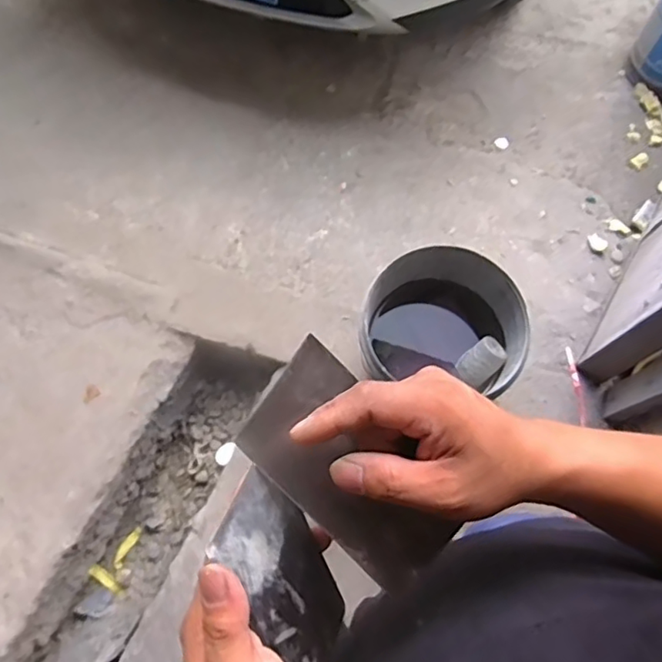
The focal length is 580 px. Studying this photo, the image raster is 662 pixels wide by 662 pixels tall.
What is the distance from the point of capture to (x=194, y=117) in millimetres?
1785

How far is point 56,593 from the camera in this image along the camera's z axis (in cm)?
135.7

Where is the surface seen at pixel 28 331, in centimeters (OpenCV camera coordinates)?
(-75.1, 0.0, 144.6)

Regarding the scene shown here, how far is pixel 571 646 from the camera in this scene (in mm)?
264

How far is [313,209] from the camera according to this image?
1614mm

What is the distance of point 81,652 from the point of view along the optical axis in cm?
139.2

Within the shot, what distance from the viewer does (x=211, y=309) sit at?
1.481 m

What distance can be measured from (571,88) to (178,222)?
137.3 centimetres

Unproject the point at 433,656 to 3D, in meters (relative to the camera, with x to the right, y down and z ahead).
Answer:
(0.055, 0.172, 0.308)

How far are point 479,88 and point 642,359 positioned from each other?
1075 millimetres

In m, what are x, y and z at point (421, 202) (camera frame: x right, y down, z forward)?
(0.262, -0.372, 1.654)

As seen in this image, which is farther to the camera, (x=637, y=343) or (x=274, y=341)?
(x=274, y=341)

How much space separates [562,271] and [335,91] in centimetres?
93.2

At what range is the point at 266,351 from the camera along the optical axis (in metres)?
1.441

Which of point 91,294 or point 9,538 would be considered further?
point 91,294

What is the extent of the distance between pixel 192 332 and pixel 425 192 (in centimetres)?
77.8

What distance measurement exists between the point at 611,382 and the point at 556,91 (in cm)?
104.7

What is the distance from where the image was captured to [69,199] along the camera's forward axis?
1.595 meters

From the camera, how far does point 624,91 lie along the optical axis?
1901 millimetres

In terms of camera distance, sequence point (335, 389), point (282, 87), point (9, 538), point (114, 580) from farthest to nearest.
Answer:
point (282, 87) → point (114, 580) → point (9, 538) → point (335, 389)

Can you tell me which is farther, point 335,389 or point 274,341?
point 274,341

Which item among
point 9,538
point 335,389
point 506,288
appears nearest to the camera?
point 335,389

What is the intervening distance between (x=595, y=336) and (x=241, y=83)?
1495 mm
